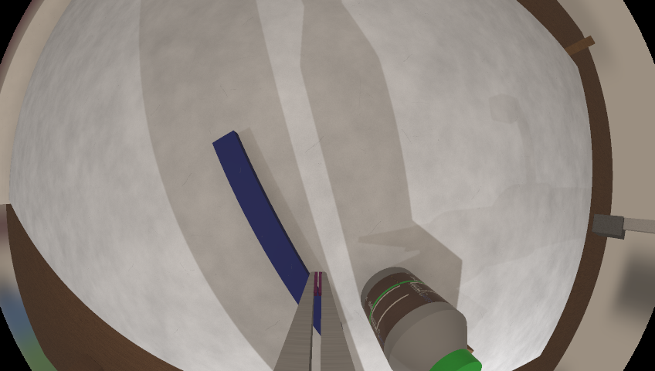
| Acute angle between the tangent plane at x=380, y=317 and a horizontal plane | 90 degrees |
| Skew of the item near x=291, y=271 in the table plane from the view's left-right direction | 63 degrees |
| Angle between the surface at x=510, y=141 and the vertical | 90 degrees |
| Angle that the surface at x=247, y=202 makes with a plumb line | 90 degrees |
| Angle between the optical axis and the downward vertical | 5 degrees |
